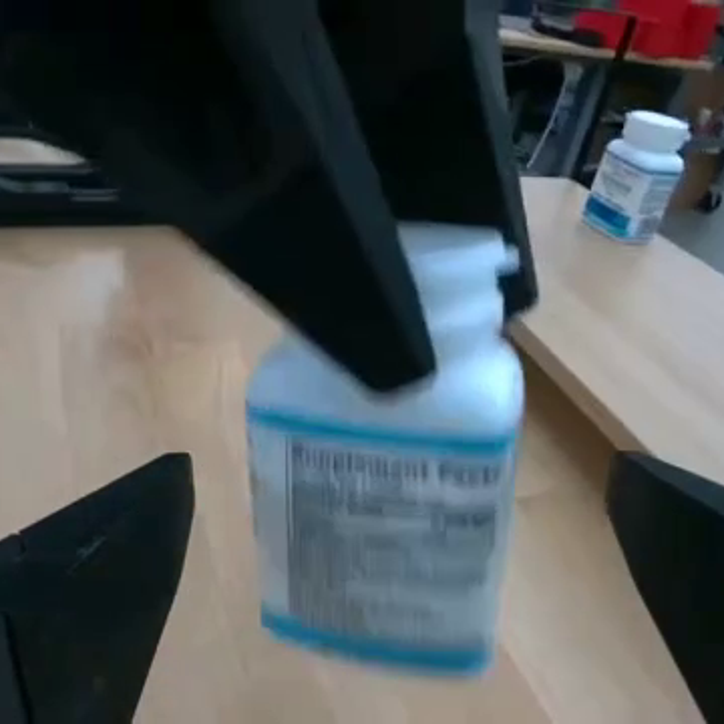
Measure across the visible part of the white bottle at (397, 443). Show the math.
Physical size ≈ 4.5 cm
Edges: (248, 428), (514, 455)
Size in the image = √((514 - 248)² + (455 - 428)²) = 267 px
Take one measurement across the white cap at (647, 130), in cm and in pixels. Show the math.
Physical size ≈ 4.1 cm
Edges: (624, 126), (687, 138)
Size in the image = √((687 - 624)² + (138 - 126)²) = 64 px
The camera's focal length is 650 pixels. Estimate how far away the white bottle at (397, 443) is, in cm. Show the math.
Distance from the camera = focal length · physical size / size in the image = 650 · 4.5 / 267 = 11.0 cm
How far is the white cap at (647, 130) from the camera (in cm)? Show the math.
Distance from the camera = focal length · physical size / size in the image = 650 · 4.1 / 64 = 41.6 cm
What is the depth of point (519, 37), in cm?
254.4
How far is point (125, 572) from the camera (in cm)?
8.0
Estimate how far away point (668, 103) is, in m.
3.07
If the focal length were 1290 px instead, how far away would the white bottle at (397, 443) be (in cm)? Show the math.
Distance from the camera = focal length · physical size / size in the image = 1290 · 4.5 / 267 = 21.7 cm
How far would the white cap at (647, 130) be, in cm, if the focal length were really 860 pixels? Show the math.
Distance from the camera = focal length · physical size / size in the image = 860 · 4.1 / 64 = 55.1 cm
